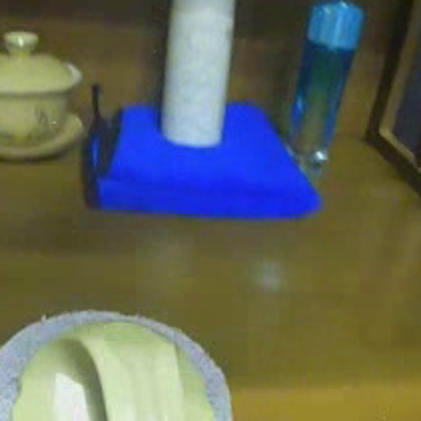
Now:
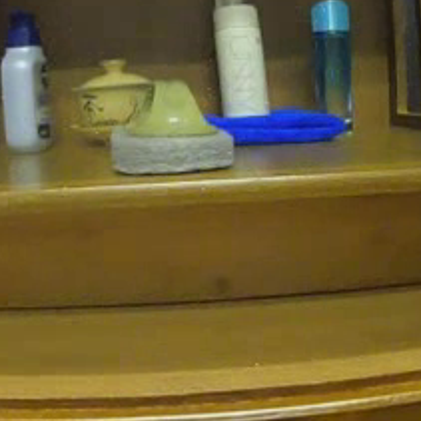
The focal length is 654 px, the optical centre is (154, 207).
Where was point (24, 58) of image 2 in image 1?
out of view
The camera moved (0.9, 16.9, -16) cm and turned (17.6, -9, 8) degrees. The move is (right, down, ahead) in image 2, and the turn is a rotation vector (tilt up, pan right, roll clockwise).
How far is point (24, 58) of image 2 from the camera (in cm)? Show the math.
Match in image 1: out of view, so can't triangulate
Depth ≈ 54.3 cm
